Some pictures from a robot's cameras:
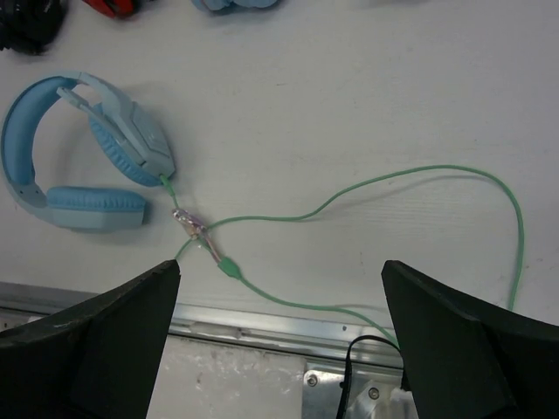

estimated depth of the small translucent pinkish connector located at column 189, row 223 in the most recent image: 40.9cm.
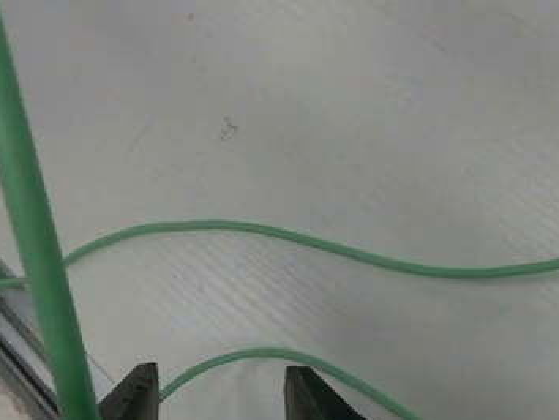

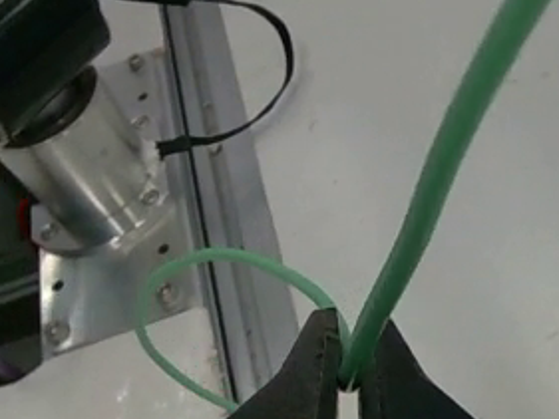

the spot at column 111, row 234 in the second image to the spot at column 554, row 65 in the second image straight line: 17.8cm.
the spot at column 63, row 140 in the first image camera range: 52.3cm.
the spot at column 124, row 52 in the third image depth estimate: 52.4cm.
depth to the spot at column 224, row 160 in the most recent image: 46.0cm.
